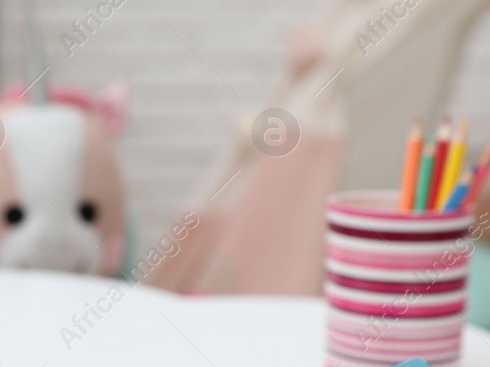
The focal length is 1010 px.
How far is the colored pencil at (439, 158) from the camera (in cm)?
78.1
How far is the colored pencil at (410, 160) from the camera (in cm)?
78.6
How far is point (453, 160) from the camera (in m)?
0.77
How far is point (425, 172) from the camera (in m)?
0.78
